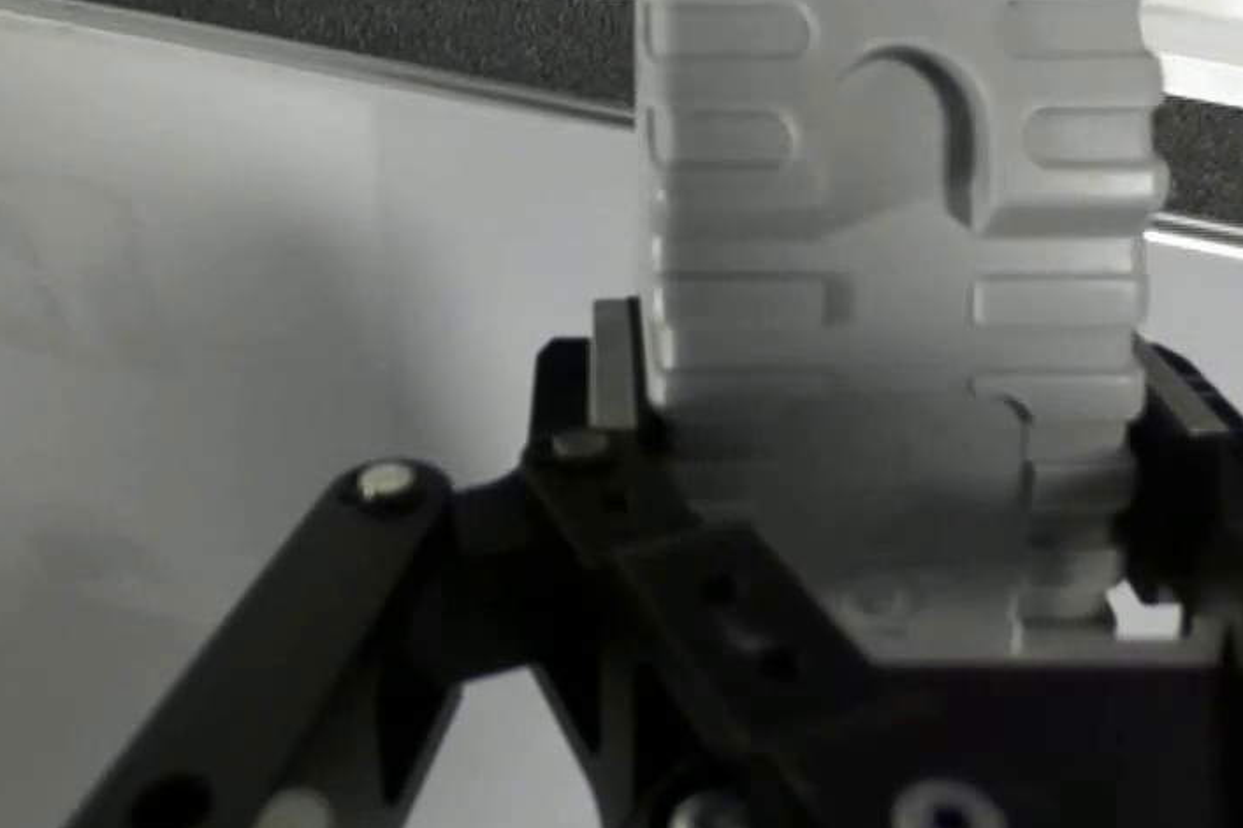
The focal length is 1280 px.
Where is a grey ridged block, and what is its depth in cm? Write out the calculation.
Position in the image: (899, 76)
Endpoints: (643, 286), (1142, 279)
Span in the image = sqrt((1142 - 643)**2 + (286 - 279)**2) = 499 px
True span ~ 5.1 cm
Distance from the camera = focal length * true span / span in the image = 1280 * 5.1 / 499 = 13.1 cm
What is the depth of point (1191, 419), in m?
0.14
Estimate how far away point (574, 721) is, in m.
0.12
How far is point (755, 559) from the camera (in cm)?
10.2
